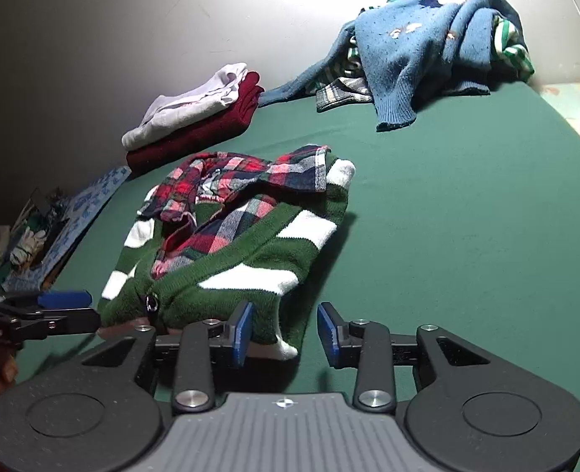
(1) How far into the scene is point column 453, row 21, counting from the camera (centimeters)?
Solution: 30.6 cm
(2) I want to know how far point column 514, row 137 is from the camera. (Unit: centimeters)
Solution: 24.8 cm
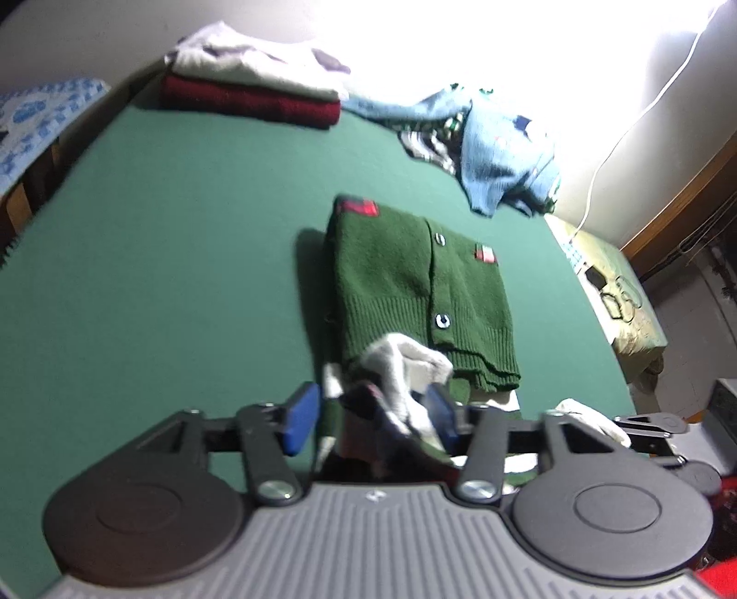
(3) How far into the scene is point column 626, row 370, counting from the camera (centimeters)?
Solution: 97.2 cm
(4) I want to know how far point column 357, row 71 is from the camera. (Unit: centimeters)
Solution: 56.9 cm
